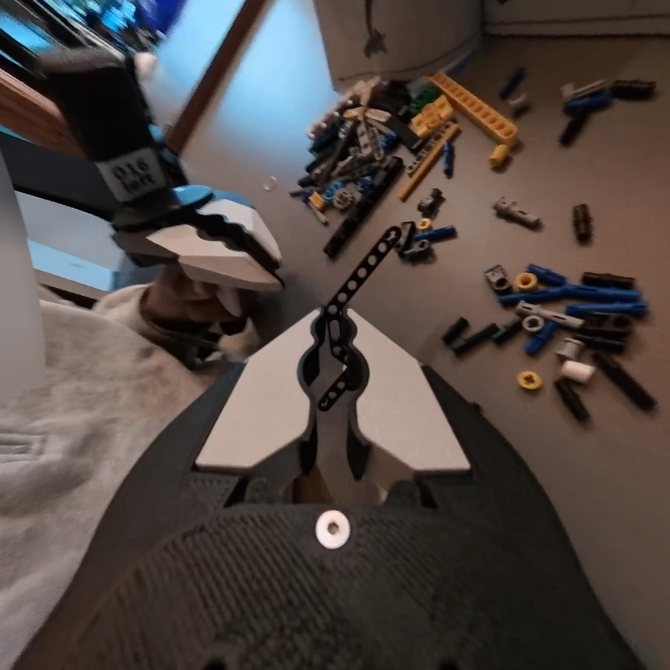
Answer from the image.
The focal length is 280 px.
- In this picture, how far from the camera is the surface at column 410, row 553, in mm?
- approx. 47 mm
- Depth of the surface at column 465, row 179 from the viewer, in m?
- approx. 0.175 m
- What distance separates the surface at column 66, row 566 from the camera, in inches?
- approx. 6.3 in
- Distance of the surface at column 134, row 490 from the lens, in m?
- approx. 0.059 m
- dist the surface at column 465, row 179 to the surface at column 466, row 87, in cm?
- approx. 7.6 cm
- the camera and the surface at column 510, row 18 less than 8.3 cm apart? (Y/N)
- N
